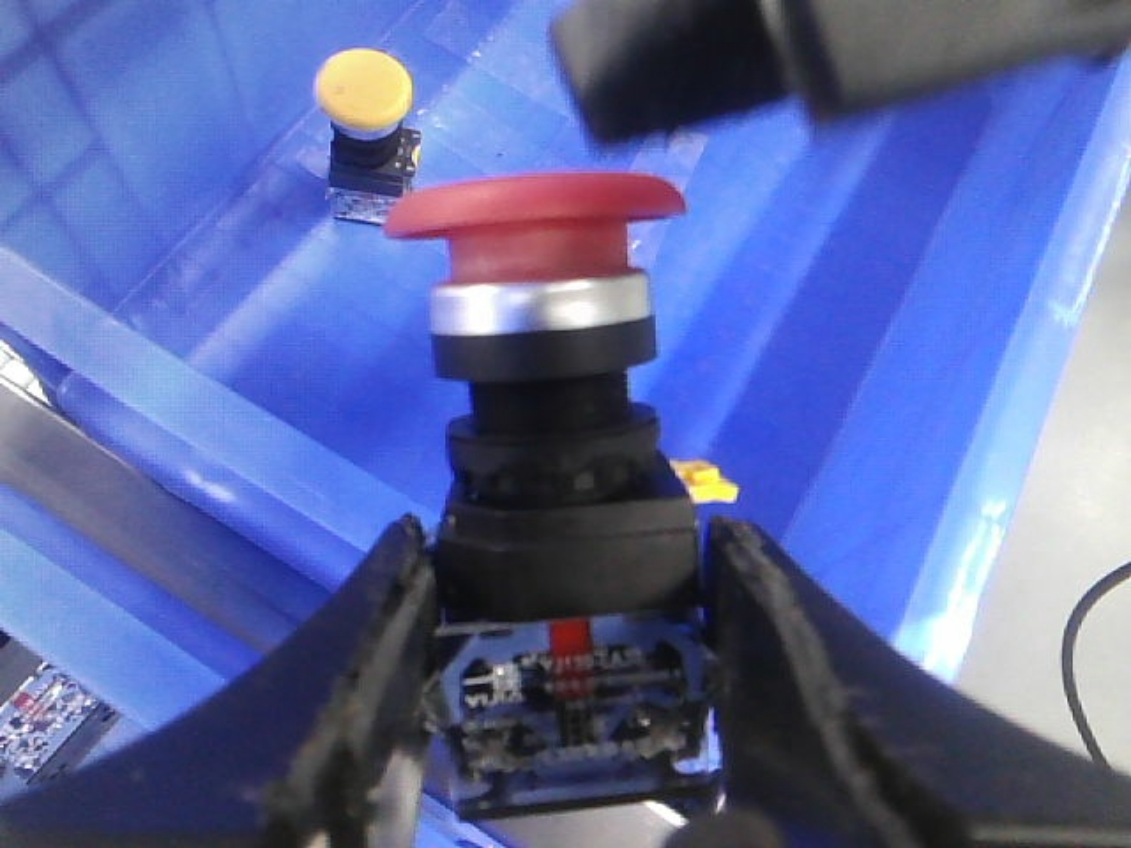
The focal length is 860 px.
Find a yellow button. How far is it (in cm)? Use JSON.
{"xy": [363, 87], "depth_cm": 34.6}
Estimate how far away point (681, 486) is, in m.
0.11
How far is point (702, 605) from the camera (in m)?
0.11
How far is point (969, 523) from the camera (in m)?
0.21
